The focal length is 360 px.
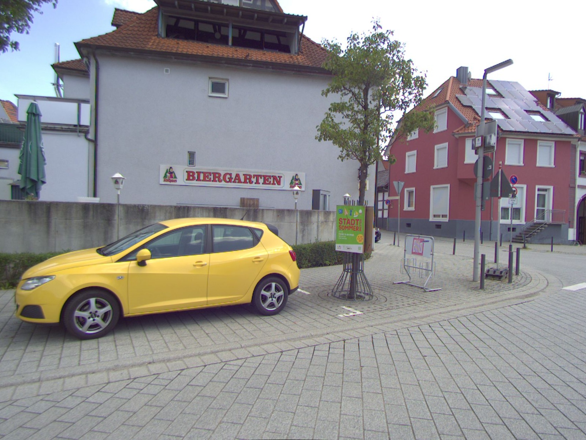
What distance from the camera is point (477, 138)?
30.0ft

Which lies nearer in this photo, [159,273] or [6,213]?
[159,273]

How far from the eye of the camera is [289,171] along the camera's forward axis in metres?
15.5

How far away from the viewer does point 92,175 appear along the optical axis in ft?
45.7

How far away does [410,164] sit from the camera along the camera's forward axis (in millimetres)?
32735

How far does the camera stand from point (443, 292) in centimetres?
752

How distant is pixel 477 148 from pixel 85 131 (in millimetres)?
13625

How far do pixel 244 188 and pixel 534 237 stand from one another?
22.4 meters

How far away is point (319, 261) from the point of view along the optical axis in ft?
36.1

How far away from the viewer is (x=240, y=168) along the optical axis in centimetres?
1507

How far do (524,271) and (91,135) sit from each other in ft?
51.2

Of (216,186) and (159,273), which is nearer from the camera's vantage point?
(159,273)

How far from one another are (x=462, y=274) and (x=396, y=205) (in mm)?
25195

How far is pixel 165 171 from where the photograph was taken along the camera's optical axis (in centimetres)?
1447

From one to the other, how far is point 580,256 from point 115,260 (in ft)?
59.8

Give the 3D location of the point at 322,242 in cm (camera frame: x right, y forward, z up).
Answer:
(88, 1098, -66)

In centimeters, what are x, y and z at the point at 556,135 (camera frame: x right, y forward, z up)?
(1939, 2677, 593)

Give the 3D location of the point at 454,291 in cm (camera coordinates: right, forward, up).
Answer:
(334, 750, -143)

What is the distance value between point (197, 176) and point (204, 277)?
10376 mm

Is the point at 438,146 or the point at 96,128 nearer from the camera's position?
the point at 96,128

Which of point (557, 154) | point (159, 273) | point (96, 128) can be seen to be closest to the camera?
point (159, 273)

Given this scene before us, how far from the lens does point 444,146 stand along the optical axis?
28.9 meters

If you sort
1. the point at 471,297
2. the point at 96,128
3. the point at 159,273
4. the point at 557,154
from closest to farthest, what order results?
1. the point at 159,273
2. the point at 471,297
3. the point at 96,128
4. the point at 557,154
